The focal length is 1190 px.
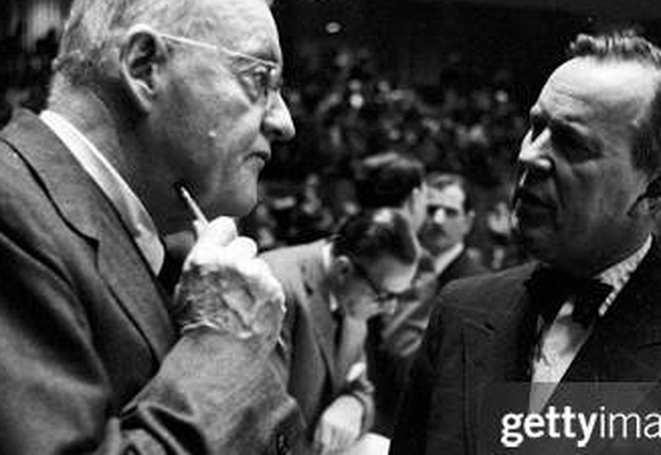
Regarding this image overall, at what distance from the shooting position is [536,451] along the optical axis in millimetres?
1461

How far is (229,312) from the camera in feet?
3.28

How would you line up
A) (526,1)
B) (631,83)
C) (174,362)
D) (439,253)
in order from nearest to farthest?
(174,362) < (631,83) < (526,1) < (439,253)

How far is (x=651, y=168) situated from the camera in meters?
1.39

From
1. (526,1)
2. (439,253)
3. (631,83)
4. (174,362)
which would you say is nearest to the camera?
(174,362)

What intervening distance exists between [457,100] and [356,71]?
8.4 inches

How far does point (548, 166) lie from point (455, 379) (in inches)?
11.2

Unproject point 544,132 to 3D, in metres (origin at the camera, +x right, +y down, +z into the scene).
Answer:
(0.25, -0.11, 1.41)

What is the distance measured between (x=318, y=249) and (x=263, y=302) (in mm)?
1491

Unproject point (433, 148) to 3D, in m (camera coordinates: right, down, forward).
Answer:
(0.18, -0.14, 2.12)

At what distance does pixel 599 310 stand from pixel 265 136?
50 centimetres

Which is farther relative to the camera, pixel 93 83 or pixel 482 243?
pixel 482 243

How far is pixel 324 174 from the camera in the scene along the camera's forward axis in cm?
231

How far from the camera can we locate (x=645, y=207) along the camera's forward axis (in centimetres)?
140

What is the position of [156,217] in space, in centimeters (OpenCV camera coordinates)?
(-16, -1, 111)

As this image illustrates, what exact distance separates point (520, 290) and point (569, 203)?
0.14 metres

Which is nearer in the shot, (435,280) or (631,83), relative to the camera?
(631,83)

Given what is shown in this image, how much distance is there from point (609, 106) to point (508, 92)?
0.36 meters

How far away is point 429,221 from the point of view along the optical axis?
2.22 meters

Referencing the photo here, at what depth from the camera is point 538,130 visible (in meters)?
1.42

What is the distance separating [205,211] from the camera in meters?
1.12

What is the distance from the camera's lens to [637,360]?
1389mm

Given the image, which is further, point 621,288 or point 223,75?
point 621,288
